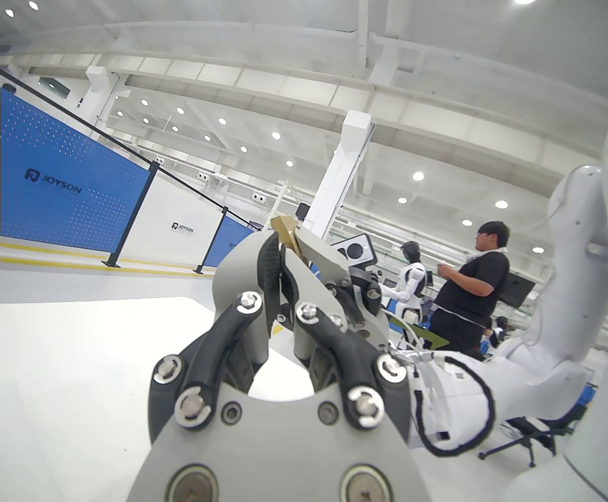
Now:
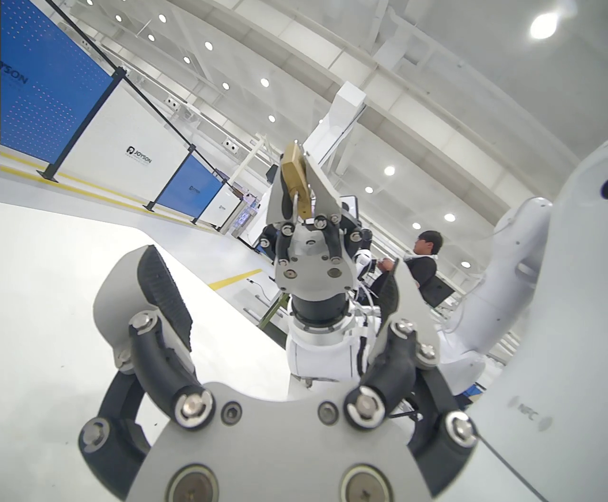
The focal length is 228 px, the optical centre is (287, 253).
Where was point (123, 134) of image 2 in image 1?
[166, 214]
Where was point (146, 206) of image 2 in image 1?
[196, 270]
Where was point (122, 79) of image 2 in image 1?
[157, 170]
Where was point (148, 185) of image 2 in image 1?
[194, 251]
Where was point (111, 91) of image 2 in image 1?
[151, 181]
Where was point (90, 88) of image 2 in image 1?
[133, 183]
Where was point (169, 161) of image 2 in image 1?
[208, 226]
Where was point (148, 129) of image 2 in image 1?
[187, 204]
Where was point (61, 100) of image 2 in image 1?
[112, 199]
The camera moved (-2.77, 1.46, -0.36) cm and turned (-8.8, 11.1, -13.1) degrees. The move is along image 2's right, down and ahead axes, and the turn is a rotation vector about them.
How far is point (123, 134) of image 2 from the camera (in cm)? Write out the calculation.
Same point in image 1: (166, 214)
Lens distortion: too large to triangulate
Depth by eye ~ 224.3 cm
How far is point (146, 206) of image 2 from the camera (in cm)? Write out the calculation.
Same point in image 1: (196, 270)
Lens distortion: small
Corrected for the turn = (196, 270) rotated by (8.8, -11.1, 13.1) degrees = (142, 206)
Parallax in x = 142 - 146 = -4 px, too small to triangulate
Depth by eye ~ 321.6 cm
